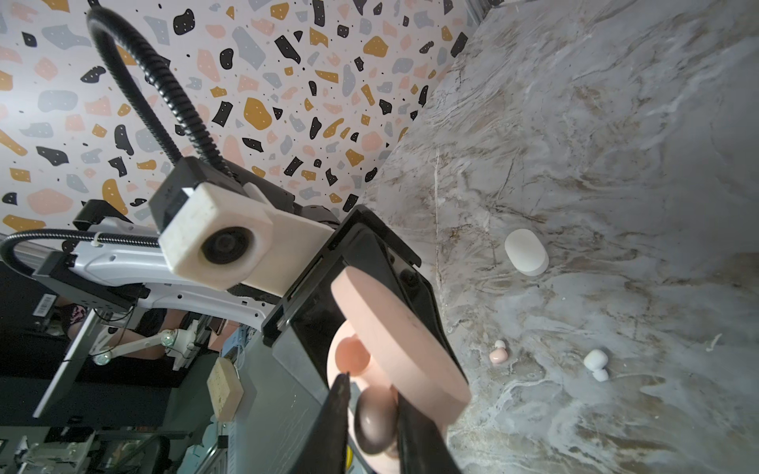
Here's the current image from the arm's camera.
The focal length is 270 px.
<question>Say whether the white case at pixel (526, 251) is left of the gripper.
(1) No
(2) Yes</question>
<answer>1</answer>
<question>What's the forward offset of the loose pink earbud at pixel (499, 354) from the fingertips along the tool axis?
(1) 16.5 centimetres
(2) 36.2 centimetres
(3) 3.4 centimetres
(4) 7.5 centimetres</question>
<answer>1</answer>
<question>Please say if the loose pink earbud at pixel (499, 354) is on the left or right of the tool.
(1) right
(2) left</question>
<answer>1</answer>
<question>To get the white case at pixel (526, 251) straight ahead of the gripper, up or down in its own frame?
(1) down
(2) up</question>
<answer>1</answer>
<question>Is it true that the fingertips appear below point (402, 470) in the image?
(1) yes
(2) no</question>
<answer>2</answer>
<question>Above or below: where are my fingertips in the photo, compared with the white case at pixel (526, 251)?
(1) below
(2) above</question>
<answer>1</answer>
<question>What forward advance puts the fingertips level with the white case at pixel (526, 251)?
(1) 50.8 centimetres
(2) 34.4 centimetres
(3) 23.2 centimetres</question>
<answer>3</answer>
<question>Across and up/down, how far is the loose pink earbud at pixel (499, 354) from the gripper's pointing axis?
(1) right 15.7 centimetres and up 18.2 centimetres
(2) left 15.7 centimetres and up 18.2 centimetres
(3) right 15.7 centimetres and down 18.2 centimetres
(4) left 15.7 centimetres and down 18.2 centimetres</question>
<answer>3</answer>
